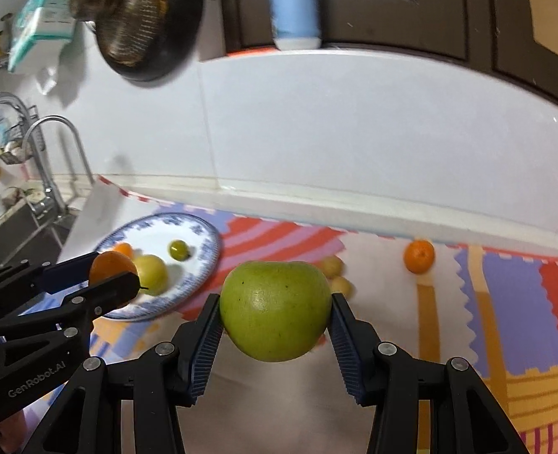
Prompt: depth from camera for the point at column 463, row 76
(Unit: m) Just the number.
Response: 0.202

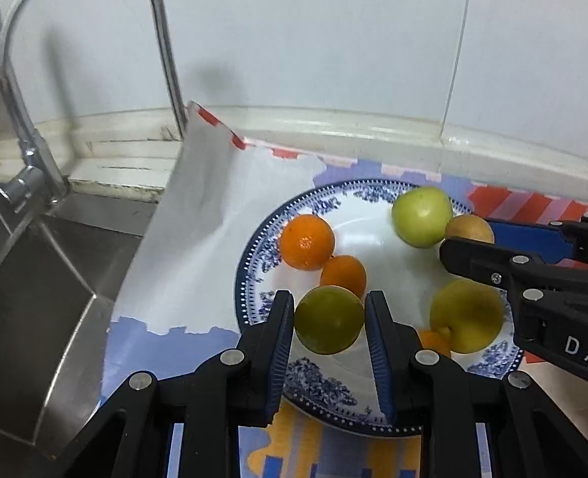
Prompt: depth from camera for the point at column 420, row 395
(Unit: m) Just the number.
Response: 0.066

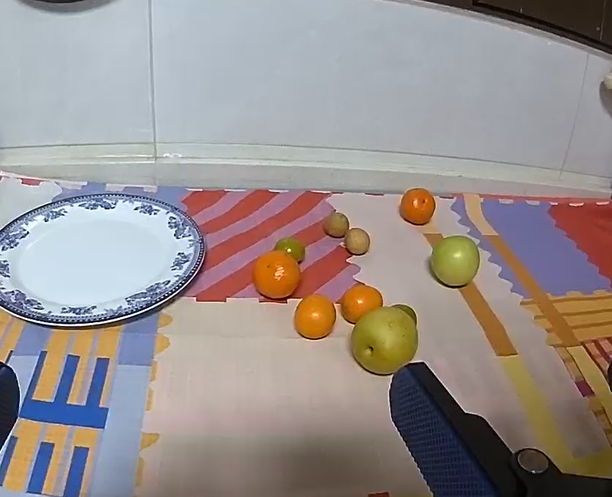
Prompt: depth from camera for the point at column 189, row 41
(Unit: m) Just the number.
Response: 0.446

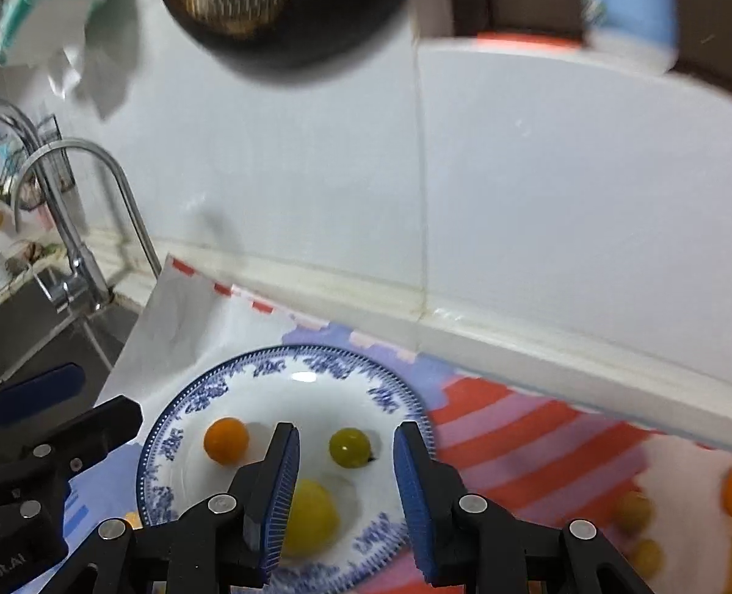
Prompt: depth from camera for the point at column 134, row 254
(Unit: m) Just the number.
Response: 0.518

